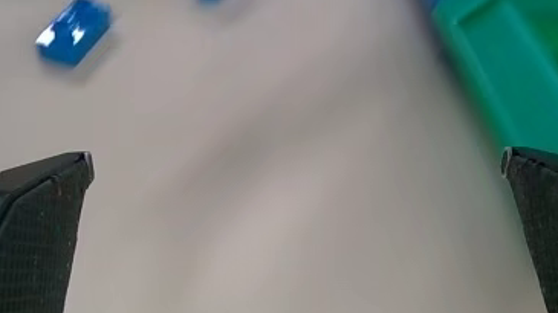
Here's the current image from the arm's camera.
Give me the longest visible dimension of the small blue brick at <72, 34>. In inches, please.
1.2

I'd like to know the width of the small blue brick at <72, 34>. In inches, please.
0.7

